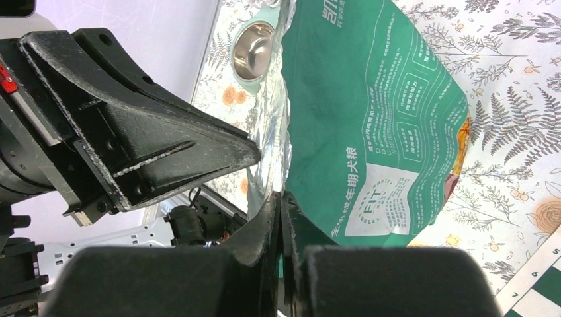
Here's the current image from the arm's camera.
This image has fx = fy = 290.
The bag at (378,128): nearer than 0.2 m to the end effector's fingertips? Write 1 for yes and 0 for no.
1

